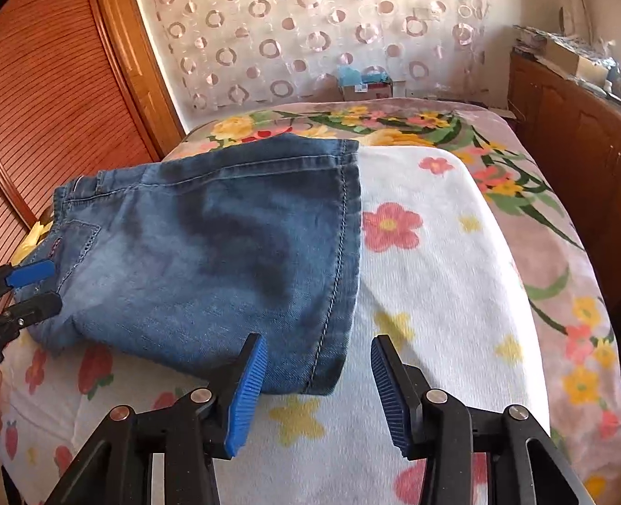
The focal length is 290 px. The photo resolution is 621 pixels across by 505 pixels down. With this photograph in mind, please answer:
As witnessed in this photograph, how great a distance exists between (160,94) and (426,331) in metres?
2.358

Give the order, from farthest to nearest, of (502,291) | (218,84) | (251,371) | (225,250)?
(218,84), (225,250), (502,291), (251,371)

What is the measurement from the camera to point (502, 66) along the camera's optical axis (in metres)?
1.227

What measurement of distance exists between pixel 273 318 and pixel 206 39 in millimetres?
2119

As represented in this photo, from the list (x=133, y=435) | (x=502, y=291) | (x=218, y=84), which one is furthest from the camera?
(x=218, y=84)

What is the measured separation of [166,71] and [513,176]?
7.415ft

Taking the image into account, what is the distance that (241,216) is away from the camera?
9.11 inches

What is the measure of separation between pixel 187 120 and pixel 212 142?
1243 millimetres

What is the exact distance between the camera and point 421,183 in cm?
25.0

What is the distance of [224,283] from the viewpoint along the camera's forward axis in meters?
0.191

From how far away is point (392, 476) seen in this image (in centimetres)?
10.5

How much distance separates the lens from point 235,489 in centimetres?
10.7

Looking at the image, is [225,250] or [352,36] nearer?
[225,250]

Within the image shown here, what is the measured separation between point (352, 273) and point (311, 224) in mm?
53

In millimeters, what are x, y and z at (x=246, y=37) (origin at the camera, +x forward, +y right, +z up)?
(1474, -415, 1408)

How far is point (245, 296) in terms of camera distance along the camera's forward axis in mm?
179

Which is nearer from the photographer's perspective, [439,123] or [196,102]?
[439,123]

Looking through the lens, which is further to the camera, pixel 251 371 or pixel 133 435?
pixel 251 371

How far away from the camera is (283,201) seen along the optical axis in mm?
235

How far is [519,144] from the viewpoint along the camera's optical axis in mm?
792

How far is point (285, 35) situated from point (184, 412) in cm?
198.0

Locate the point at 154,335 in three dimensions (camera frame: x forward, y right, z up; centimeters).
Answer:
(16.0, -10.0, -5.1)

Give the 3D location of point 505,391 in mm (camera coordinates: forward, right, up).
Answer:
(118, 107, -73)
